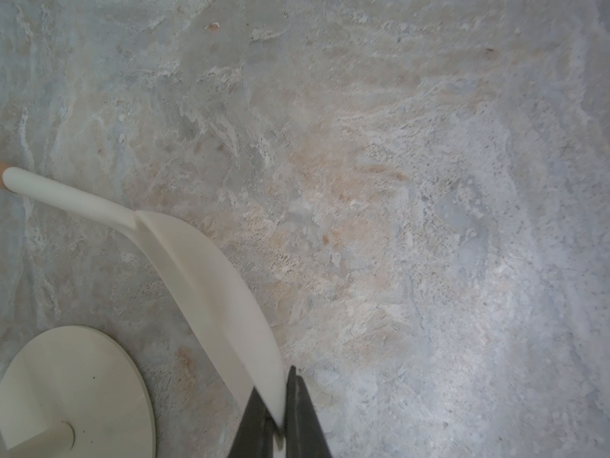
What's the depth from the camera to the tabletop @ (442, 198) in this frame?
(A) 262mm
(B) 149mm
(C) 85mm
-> (B)
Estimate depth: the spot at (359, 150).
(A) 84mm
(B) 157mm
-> (B)
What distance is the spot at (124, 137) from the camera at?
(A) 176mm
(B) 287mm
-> (A)
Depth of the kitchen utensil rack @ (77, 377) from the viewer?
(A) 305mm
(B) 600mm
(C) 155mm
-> (C)
